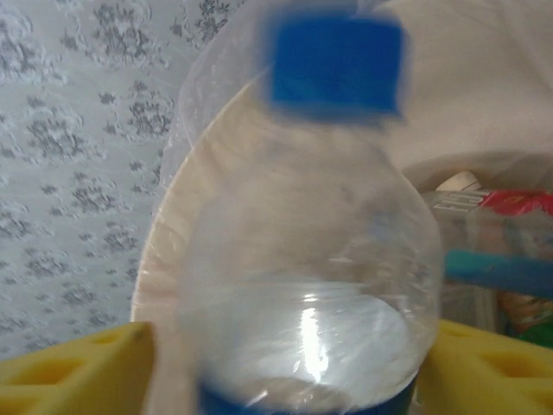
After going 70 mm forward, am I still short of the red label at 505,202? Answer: Yes
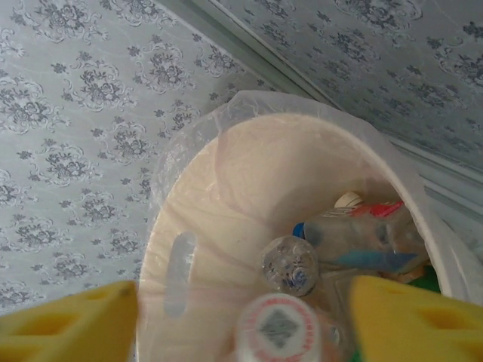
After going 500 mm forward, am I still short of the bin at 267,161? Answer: No
